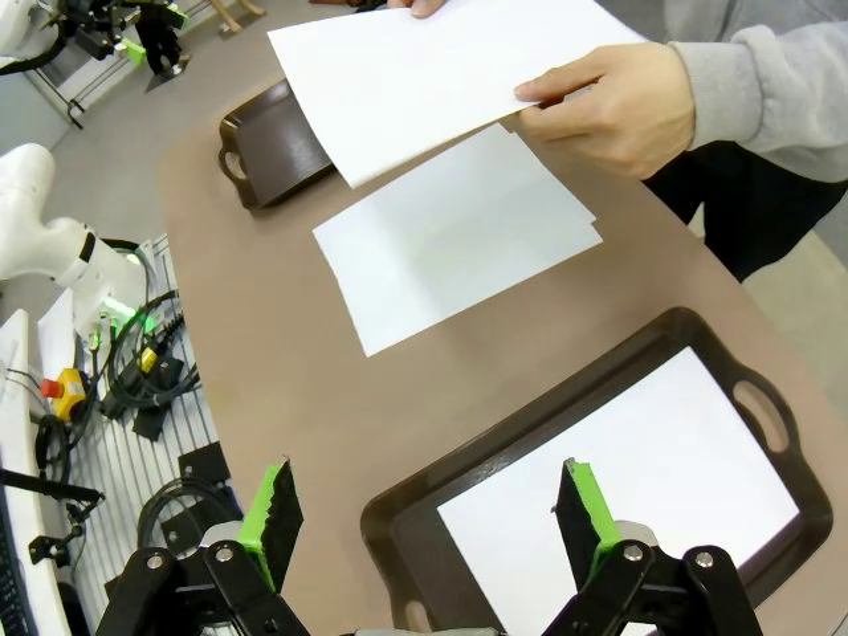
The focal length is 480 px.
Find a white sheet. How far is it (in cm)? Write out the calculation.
Position in the image: (478, 219)
Opposite edges: (341, 286), (555, 179)
Apparent size = √((555 − 341)² + (286 − 179)²) = 239 px
Actual size ≈ 29.4 cm
Depth = focal length × actual size ÷ apparent size = 480 × 29.4 ÷ 239 = 59.0 cm
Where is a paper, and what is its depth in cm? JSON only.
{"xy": [681, 469], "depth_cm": 39.4}
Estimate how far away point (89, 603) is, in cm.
59.5
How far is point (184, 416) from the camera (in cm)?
68.0
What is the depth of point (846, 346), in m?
1.10
